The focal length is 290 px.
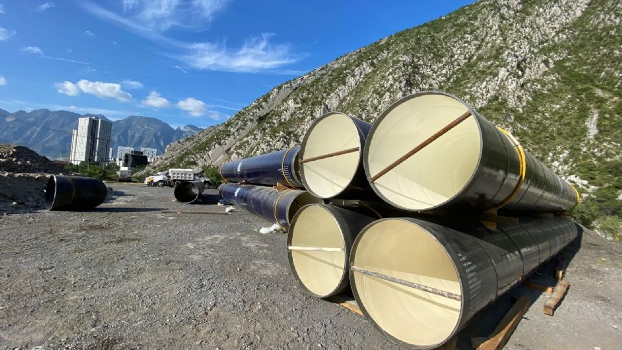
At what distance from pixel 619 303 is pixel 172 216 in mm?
13065

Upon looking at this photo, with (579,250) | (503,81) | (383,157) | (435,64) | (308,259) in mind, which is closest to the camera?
(383,157)

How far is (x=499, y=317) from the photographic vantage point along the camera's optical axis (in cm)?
456

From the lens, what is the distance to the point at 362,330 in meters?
3.86

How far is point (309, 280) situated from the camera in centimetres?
512

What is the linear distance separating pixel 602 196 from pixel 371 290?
78.0ft

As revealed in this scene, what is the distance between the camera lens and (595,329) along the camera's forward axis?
442cm

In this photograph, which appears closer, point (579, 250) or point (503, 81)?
point (579, 250)

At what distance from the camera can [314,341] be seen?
11.6 feet

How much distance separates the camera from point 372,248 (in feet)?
13.2

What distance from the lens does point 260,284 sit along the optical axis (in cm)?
519

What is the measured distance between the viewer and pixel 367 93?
4319 cm

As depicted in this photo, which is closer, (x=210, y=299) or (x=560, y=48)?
(x=210, y=299)

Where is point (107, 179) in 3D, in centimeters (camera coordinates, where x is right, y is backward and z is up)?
(-2760, -3972, -57)

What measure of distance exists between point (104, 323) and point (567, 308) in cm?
725

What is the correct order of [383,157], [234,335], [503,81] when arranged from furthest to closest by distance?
[503,81], [383,157], [234,335]

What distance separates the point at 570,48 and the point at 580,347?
40.3 m

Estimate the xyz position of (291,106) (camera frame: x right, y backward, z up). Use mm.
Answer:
(-3654, -55875, 13068)

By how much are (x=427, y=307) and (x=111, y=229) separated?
909 cm

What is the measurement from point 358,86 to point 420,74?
12.0 m

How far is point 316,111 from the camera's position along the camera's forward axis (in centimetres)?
5041

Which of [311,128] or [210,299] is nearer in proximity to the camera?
[210,299]

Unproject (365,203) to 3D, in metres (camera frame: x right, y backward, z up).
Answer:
(0.95, -5.12, -0.49)
